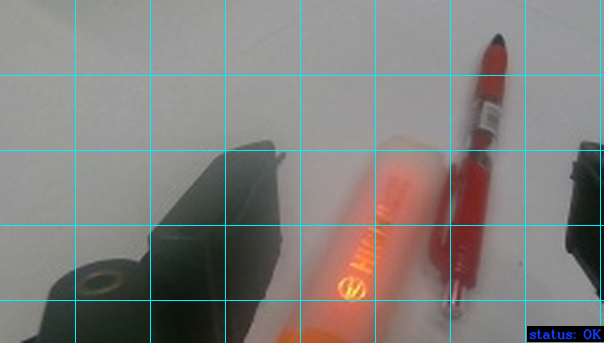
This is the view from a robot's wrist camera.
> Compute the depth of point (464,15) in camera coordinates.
Approximately 259 mm.
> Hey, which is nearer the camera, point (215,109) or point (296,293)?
Point (296,293).
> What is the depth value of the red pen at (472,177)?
Approximately 174 mm.
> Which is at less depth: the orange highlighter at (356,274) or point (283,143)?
The orange highlighter at (356,274).
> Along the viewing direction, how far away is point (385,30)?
Approximately 245 mm.
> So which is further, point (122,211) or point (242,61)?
Point (242,61).
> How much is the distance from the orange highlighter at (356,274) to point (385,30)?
Approximately 142 mm.
